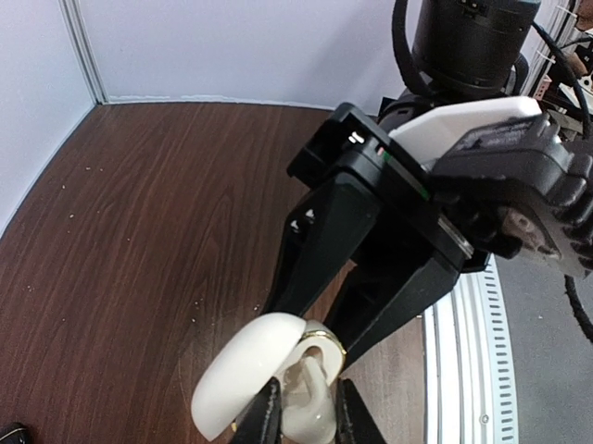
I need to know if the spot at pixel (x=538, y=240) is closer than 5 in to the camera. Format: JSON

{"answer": true}

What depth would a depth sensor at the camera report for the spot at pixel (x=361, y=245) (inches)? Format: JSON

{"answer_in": 5.8}

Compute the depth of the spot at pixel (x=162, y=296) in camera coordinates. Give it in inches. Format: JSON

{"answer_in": 14.0}

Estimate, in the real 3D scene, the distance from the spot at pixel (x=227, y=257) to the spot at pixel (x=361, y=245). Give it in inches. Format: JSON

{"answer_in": 11.0}

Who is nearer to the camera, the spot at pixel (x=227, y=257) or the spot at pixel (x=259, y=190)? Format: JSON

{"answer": "spot at pixel (x=227, y=257)"}

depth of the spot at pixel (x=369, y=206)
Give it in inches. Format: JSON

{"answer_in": 4.4}

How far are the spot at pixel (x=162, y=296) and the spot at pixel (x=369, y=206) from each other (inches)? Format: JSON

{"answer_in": 12.9}

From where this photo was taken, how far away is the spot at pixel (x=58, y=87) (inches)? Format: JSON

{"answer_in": 19.4}

